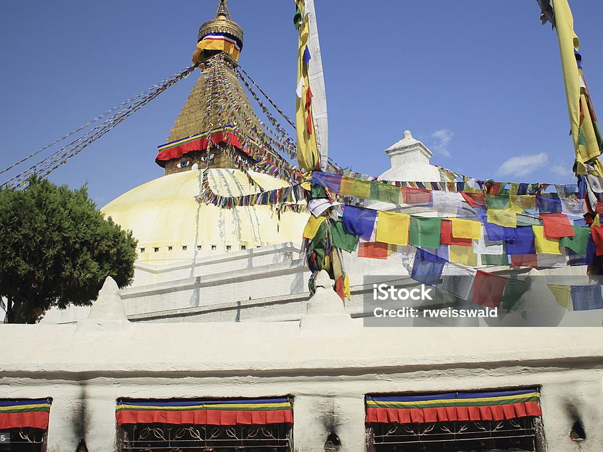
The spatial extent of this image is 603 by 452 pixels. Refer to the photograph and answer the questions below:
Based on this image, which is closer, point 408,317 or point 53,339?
point 53,339

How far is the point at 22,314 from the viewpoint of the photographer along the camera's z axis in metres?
16.1

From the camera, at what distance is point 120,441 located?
4.79 m

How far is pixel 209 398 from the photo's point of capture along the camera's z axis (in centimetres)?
478

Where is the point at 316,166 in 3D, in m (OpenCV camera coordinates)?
(0.30, -1.25, 11.22)

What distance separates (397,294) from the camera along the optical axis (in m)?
13.0

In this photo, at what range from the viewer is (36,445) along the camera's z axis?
4922 millimetres

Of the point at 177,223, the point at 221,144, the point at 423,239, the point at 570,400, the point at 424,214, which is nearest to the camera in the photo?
the point at 570,400

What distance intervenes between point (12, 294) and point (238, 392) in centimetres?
1277

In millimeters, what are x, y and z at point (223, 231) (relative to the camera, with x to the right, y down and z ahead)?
(-3800, 257, 26080)

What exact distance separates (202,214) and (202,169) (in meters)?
6.95

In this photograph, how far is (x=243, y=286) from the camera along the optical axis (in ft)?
61.3

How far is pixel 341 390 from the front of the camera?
476cm

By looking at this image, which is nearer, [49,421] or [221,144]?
[49,421]

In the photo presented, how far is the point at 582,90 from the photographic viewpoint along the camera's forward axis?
35.0 ft

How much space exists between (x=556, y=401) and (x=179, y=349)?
3.46m

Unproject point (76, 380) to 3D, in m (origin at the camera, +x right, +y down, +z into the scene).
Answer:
(-2.06, 1.41, 4.89)

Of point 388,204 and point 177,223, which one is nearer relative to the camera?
point 388,204

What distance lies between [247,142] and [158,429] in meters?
20.1

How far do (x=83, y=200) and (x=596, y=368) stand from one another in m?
15.3

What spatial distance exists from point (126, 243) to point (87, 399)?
1295cm

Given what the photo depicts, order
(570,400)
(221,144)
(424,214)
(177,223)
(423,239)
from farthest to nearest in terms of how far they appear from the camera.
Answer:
1. (221,144)
2. (177,223)
3. (424,214)
4. (423,239)
5. (570,400)

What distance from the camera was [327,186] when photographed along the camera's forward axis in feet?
35.7
